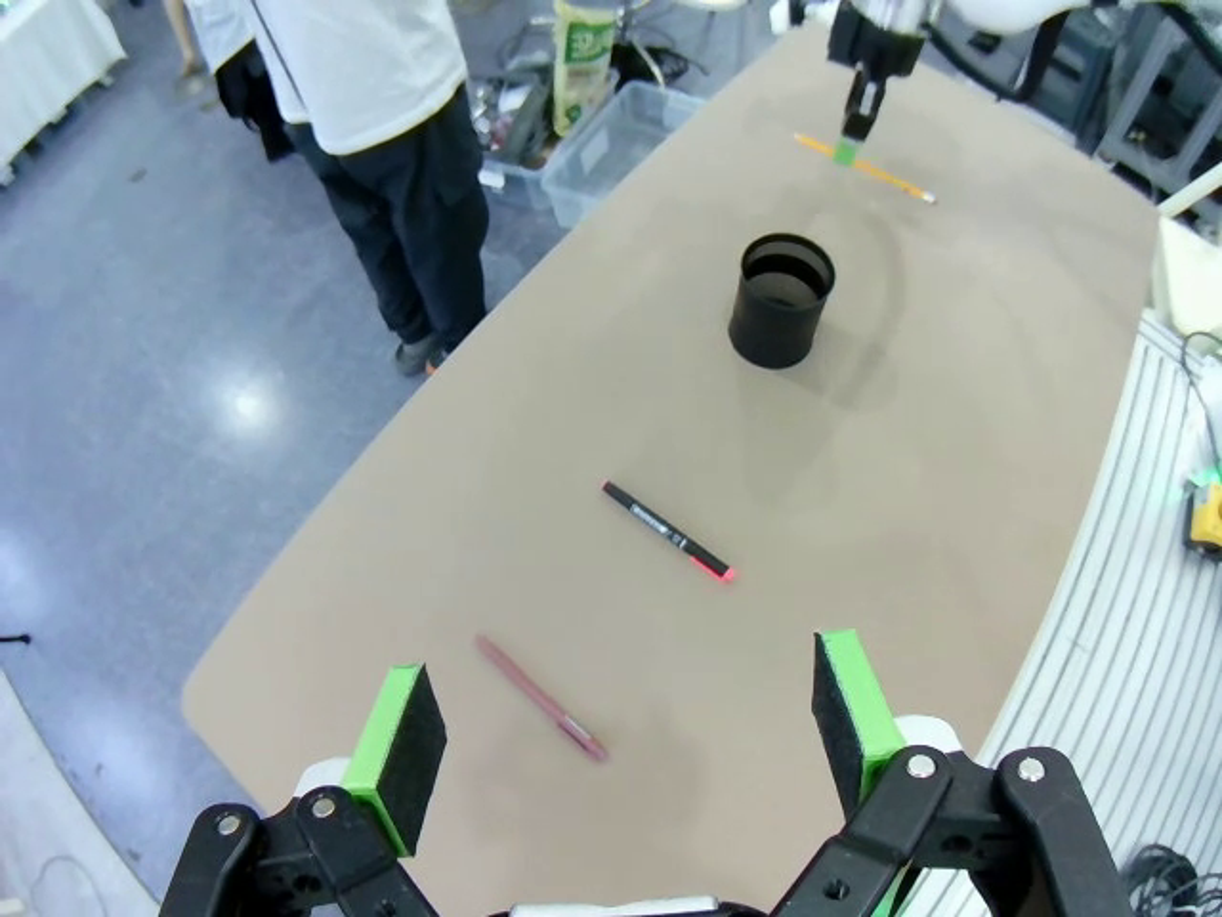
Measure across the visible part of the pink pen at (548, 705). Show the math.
Actual size ≈ 14.4 cm
Endpoints: (476, 638), (606, 760)
Size in the image = √((606 − 476)² + (760 − 638)²) = 178 px
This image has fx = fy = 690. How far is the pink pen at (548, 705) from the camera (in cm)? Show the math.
Distance = focal length × actual size / size in the image = 690 × 14.4 / 178 = 55.8 cm
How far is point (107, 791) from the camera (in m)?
1.347
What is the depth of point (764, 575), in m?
0.565
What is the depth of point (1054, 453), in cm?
59.2
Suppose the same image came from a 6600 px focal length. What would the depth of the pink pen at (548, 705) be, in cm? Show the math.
Distance = focal length × actual size / size in the image = 6600 × 14.4 / 178 = 533.9 cm
